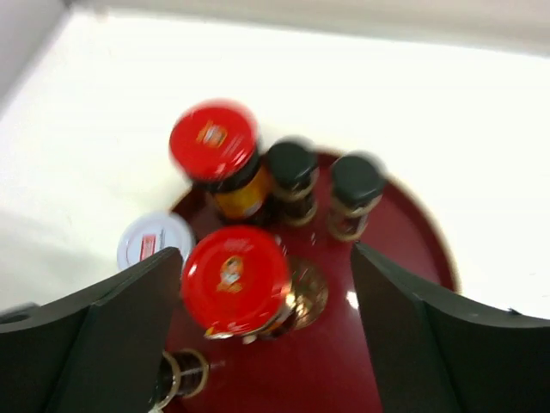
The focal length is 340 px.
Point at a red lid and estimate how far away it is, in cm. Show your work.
Location: (235, 286)
Endpoints: (185, 302), (285, 259)
Apparent size = √((285 − 185)² + (302 − 259)²) = 109 px
Real size ≈ 6.6 cm
Depth = focal length × real size / apparent size = 340 × 6.6 / 109 = 20.6 cm
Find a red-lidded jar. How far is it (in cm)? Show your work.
Location: (212, 139)
Endpoints: (186, 173), (260, 157)
Apparent size = √((260 − 186)² + (173 − 157)²) = 76 px
Real size ≈ 5.7 cm
Depth = focal length × real size / apparent size = 340 × 5.7 / 76 = 25.5 cm
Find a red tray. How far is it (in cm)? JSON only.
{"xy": [315, 369], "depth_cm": 30.4}
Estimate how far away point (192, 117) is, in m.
0.260
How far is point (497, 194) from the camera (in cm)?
35.0
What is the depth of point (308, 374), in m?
0.302
